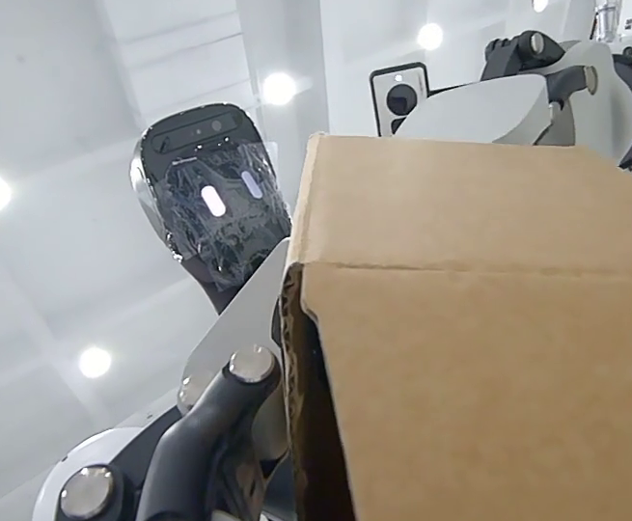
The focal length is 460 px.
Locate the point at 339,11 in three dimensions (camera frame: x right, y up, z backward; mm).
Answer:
(176, 2158, -3990)

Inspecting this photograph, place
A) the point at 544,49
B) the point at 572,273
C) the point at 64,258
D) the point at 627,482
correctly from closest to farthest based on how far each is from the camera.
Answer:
the point at 627,482
the point at 572,273
the point at 544,49
the point at 64,258

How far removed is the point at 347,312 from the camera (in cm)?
7.8

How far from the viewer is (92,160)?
12.436 feet

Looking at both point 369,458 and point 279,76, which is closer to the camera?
point 369,458

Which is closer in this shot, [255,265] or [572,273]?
[572,273]

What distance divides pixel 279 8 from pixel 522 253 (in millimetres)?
4557

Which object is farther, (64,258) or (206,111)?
(64,258)

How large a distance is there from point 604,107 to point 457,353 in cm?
18.5

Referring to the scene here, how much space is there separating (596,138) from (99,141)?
4086mm

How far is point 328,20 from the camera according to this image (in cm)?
397.0

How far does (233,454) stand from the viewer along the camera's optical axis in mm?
80

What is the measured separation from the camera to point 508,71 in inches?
7.18

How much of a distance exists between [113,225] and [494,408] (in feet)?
14.52

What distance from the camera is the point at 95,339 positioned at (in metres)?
4.44

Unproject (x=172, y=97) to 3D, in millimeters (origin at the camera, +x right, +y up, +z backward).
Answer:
(-1166, 1282, -3779)

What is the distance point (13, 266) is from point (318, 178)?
4.44m

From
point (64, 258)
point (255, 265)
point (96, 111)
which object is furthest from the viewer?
point (64, 258)

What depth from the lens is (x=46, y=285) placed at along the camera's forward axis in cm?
402.3

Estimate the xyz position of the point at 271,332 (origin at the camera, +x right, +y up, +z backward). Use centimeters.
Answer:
(-1.0, -1.6, -10.1)

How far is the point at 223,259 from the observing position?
21.19 inches

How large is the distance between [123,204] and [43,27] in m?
1.42

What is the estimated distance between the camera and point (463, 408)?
0.214ft
